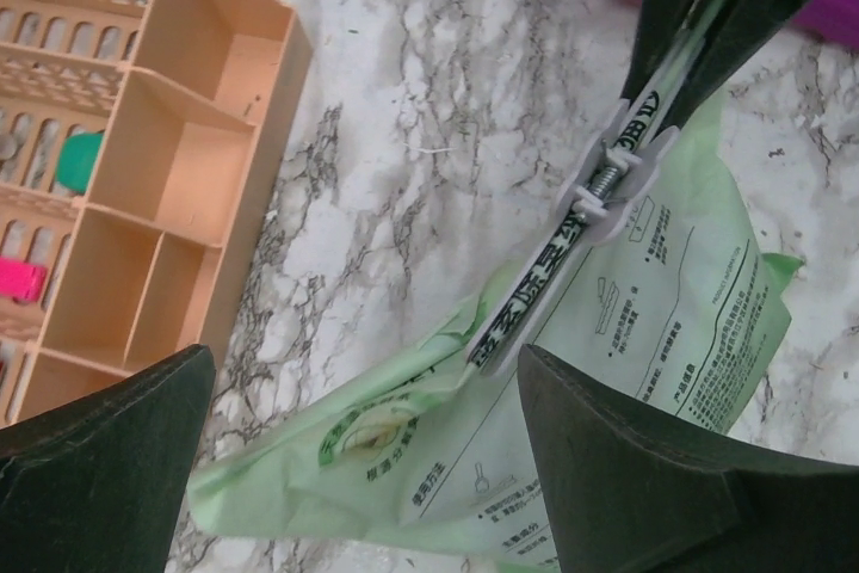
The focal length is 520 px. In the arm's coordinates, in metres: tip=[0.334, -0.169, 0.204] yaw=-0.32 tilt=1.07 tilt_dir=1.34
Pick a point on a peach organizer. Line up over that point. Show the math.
Peach organizer: at (13, 80)
Where the gripper would land: (392, 368)
Offset right in the image ~ -0.273 m
Offset up in the image ~ 0.201 m
Image right, in the arm's axes = (cos(yaw), sin(yaw)) = (cos(-0.32), sin(-0.32)) = (0.949, -0.315)
Image up, in the arm's axes = (-sin(yaw), cos(yaw)) = (0.315, 0.949)
Move = offset right * image right + offset up * image up = -0.273 * (0.949, -0.315) + 0.201 * (0.315, 0.949) = (-0.196, 0.277) m
Goal = tip + move = (0.334, -0.169) + (-0.196, 0.277) = (0.138, 0.108) m
Distance to move = sqrt((-0.196)**2 + 0.277**2) = 0.339 m
Already lined up (within 0.02 m)? 0.339 >= 0.02, so no
